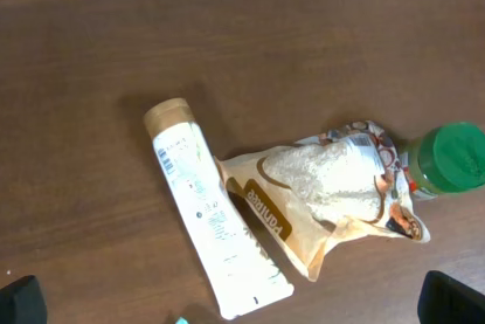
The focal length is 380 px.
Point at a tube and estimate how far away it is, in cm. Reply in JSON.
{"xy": [250, 284], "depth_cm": 33.6}
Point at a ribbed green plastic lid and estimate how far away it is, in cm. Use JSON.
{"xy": [456, 153], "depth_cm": 35.4}
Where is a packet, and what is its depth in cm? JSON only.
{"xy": [323, 188], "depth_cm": 38.5}
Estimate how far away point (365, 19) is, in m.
0.476
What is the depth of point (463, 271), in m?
0.417
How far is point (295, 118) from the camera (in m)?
0.431
